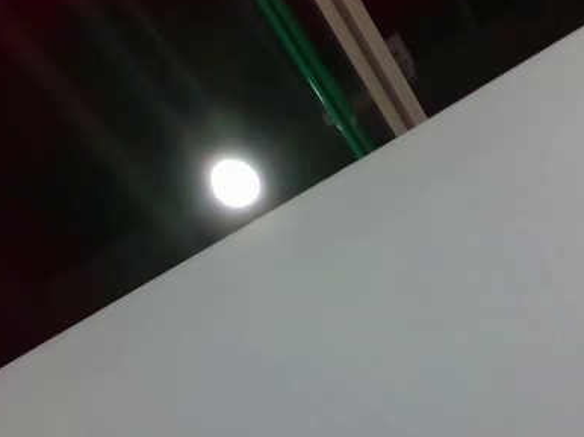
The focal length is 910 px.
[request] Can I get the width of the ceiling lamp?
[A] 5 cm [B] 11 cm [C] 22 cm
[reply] [C] 22 cm
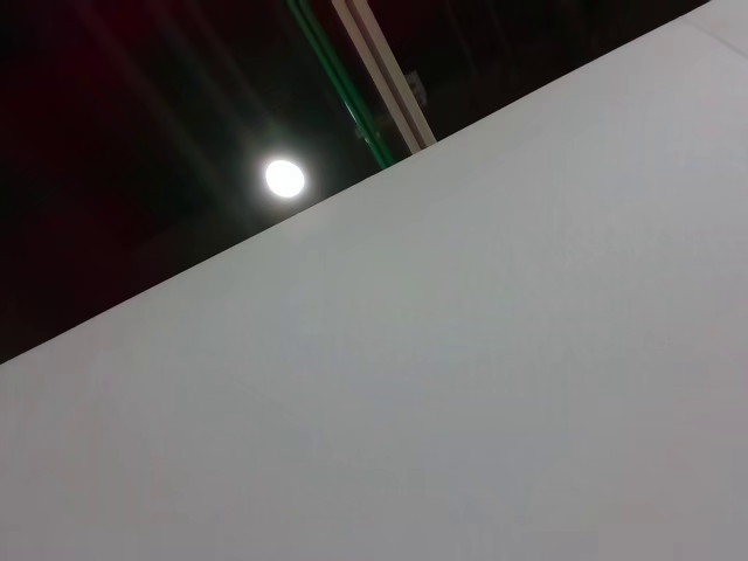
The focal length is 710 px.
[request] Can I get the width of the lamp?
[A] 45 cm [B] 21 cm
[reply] [B] 21 cm
